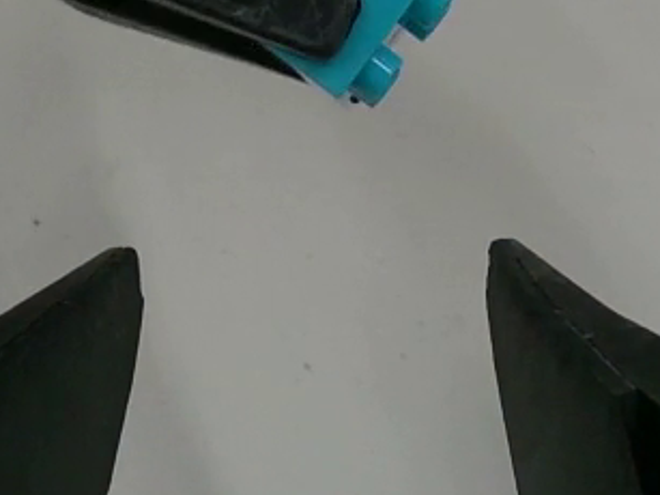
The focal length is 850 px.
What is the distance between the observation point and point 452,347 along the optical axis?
0.438 m

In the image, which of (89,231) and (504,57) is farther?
(504,57)

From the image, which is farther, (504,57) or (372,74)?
(504,57)

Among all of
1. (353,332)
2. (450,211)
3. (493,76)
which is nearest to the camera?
(353,332)

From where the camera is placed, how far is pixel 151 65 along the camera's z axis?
22.16 inches

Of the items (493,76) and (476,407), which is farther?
(493,76)

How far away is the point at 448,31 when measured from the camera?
57.1cm

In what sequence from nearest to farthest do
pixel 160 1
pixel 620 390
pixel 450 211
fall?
pixel 620 390 < pixel 160 1 < pixel 450 211

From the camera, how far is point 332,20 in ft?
0.432

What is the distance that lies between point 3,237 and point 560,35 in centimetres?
37.7

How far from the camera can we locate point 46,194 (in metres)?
0.505

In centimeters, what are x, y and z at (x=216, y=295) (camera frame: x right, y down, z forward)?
(-6.1, 2.5, 46.0)

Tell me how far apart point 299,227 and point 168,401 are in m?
0.120

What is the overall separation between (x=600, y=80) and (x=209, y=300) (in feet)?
0.937

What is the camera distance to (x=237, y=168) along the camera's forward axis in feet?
1.672

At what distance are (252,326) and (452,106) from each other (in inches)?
7.59

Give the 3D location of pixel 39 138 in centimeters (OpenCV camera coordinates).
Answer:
(-18.2, -6.8, 53.0)

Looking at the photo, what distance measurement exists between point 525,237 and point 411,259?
0.213 ft

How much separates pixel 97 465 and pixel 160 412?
0.308 metres

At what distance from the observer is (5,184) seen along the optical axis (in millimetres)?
510

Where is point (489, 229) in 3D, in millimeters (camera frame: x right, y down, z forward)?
(89, -11, 477)

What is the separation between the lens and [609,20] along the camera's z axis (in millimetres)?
571

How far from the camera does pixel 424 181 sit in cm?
49.8
